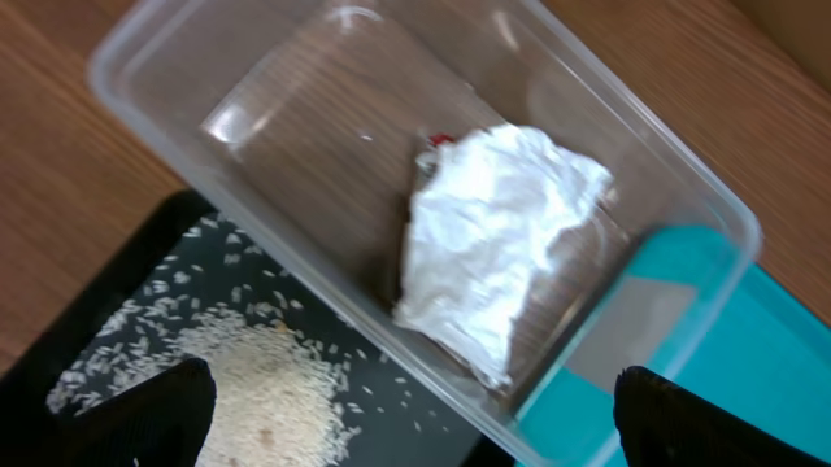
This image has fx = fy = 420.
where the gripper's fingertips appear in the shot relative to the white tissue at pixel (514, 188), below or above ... Below.
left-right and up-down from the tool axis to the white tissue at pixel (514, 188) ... 64 millimeters to the right, then 22 millimeters down.
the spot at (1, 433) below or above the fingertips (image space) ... Below.
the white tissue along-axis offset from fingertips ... 190 millimeters.
